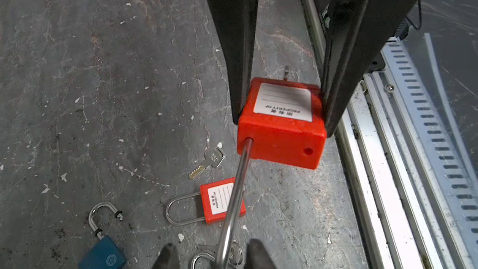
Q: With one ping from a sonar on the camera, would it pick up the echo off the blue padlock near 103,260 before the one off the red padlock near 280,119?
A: No.
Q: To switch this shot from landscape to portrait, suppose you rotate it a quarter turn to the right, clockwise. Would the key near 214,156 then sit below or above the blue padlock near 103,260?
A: Below.
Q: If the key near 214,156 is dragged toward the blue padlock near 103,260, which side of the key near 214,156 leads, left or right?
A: Left.
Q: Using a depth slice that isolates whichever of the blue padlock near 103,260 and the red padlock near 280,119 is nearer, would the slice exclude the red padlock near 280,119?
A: No.
